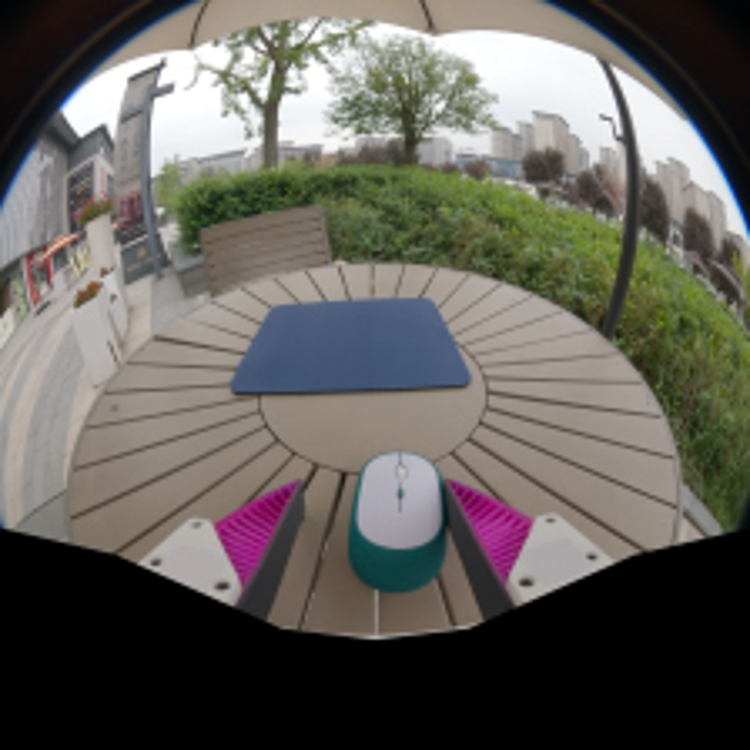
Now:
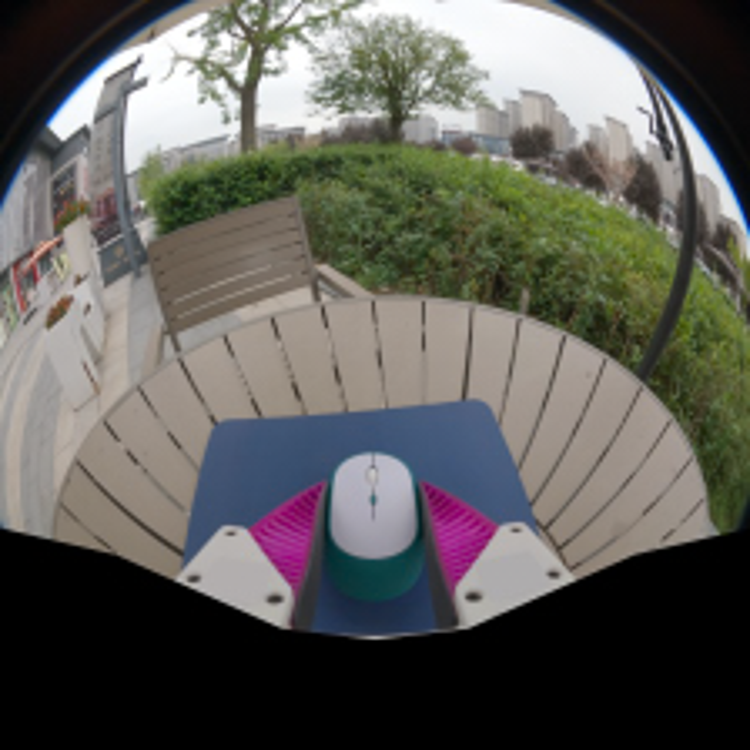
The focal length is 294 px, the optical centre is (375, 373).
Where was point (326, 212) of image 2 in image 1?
[342, 227]
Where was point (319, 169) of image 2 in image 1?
[336, 187]
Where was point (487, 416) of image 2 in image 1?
[430, 305]
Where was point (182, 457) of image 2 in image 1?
[246, 322]
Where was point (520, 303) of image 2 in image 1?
hidden
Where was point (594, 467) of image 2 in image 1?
[504, 333]
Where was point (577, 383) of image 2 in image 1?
[502, 302]
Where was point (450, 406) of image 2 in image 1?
[408, 301]
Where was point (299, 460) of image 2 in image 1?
[321, 316]
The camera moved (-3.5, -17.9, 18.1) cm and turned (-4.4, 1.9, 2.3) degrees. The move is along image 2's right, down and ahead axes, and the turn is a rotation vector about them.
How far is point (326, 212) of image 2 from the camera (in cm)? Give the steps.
In image 1: (342, 227)
Lens distortion: too large to triangulate
Depth ≈ 201.9 cm
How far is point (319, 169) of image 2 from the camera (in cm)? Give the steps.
In image 1: (336, 187)
Lens distortion: too large to triangulate
Depth ≈ 262.3 cm
